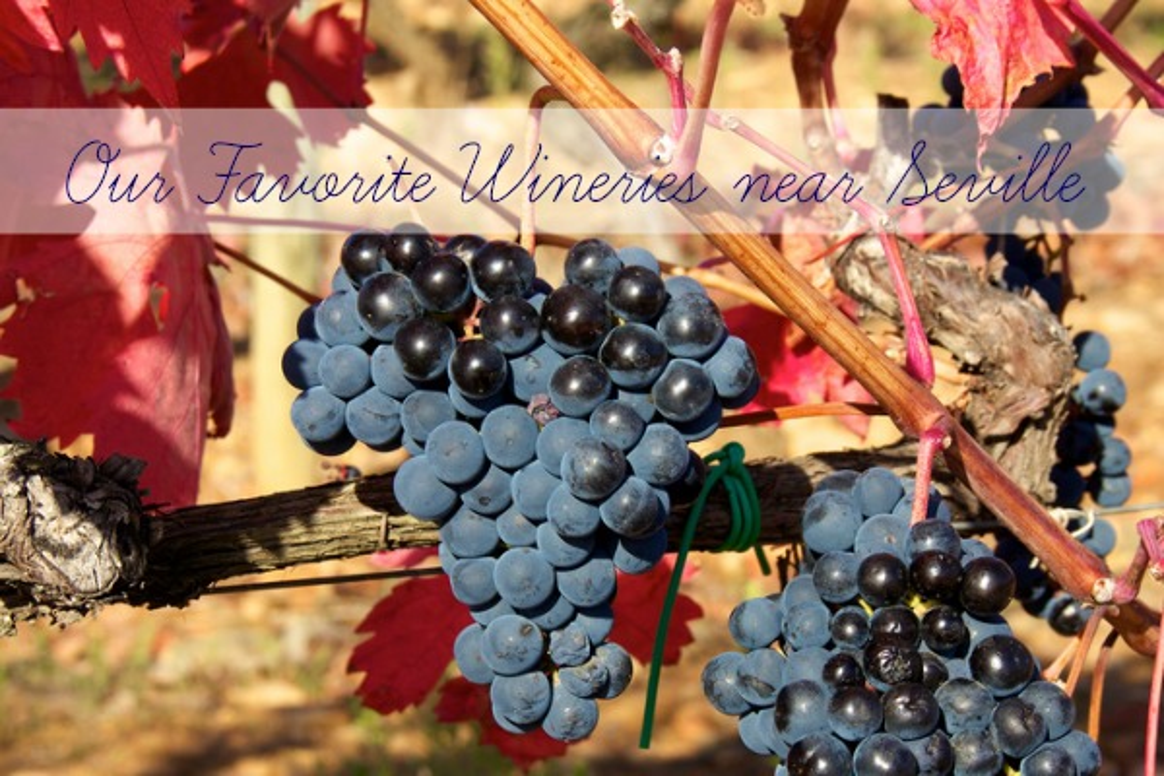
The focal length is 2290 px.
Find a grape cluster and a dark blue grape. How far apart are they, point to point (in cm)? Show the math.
Grape cluster: pixel (524, 435), depth ≈ 46.0 cm
Dark blue grape: pixel (575, 319), depth ≈ 45.2 cm
Offset across the image ≈ 2.5 cm
Depth offset = 46.0 - 45.2 = 0.8 cm
Straight-line distance = sqrt(offset across the image^2 + depth offset^2) = sqrt(2.5^2 + 0.8^2) = 2.6 cm
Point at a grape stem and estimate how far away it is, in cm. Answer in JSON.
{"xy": [530, 161], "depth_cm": 47.5}
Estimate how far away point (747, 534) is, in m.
0.512
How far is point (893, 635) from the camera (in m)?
0.442
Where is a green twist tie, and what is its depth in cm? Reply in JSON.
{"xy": [732, 544], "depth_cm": 51.7}
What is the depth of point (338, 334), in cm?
47.7
